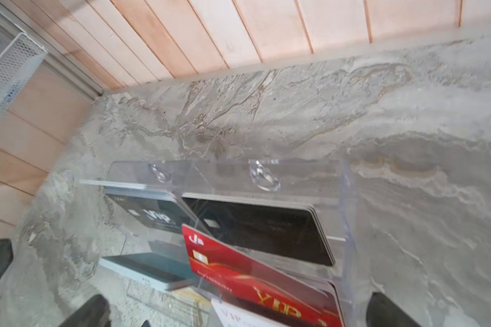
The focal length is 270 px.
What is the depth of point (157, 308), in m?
0.259
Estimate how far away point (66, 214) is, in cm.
44.2
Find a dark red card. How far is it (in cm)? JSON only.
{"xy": [245, 279], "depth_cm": 15.3}
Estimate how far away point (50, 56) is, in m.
0.596
